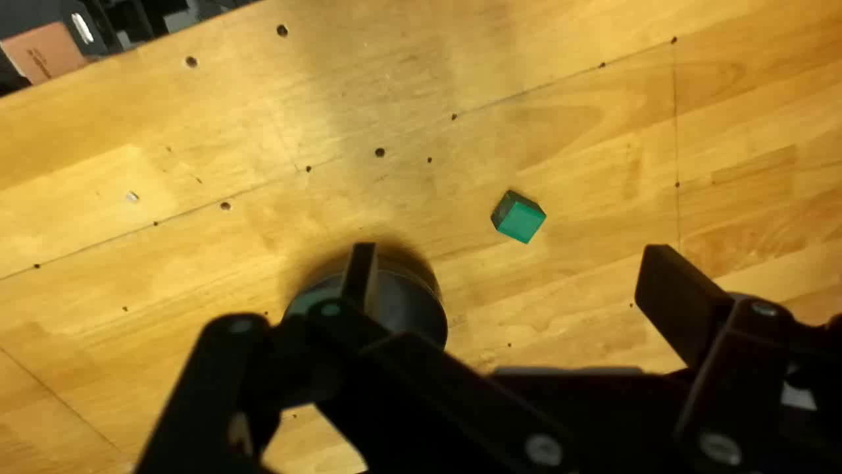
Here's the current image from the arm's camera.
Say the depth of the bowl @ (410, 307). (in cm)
50.4 centimeters.
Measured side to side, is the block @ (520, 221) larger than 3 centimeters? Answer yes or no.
Yes.
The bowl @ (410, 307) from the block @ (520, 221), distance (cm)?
14.5 centimeters.
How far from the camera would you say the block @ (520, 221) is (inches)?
20.0 inches.
